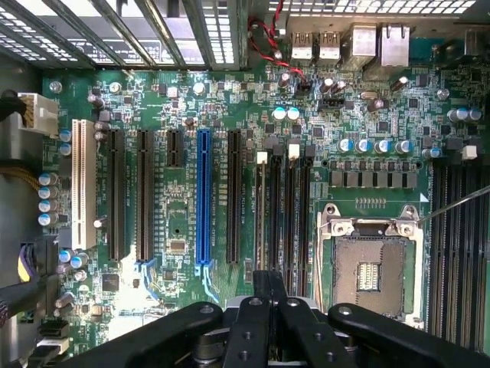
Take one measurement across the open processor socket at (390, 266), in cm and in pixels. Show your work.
Actual span ≈ 6.3 cm
Endpoints: (333, 266), (422, 266)
Span in the image = 422 - 333 = 89 px
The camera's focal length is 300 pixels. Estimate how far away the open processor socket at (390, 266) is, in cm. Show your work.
Depth = focal length × actual span / span in the image = 300 × 6.3 / 89 = 21.2 cm
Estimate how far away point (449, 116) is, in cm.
20.8
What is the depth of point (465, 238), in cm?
20.9
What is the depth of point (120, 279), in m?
0.213
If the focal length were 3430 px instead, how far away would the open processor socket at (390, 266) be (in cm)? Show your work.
Depth = focal length × actual span / span in the image = 3430 × 6.3 / 89 = 242.8 cm
